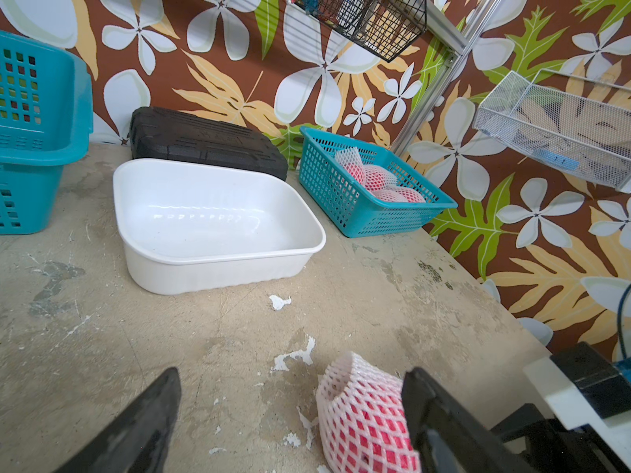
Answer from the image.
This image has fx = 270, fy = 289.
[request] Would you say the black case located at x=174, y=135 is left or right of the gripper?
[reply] Left
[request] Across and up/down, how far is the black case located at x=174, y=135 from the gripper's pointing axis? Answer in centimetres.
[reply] Left: 17.5cm and up: 3.3cm
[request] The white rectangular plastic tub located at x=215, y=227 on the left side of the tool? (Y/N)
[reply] Y
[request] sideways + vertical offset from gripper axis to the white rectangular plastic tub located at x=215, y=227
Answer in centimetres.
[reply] Left: 11.2cm and down: 7.6cm
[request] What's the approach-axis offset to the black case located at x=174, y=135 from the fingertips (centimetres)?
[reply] 34.3cm
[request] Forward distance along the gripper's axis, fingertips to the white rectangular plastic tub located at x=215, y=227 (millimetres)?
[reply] 279mm
